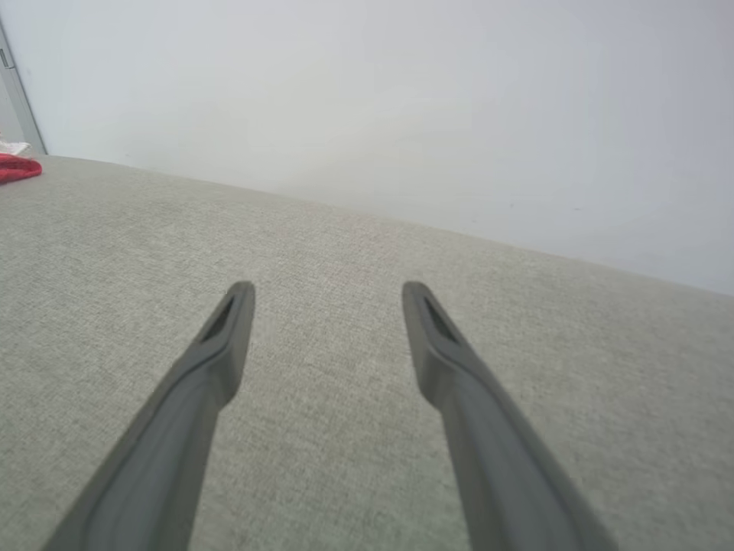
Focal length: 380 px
How far is the wall located at column 371, row 91 from me, looking through this camera? 0.467 m
How far is the point at column 597, row 133 from me, looking through this camera? 0.415 m
How far is the point at column 293, row 321 from me, looking through this camera? 0.188 m
How far is the point at column 195, row 211 from me, looking through this camera? 0.299 m
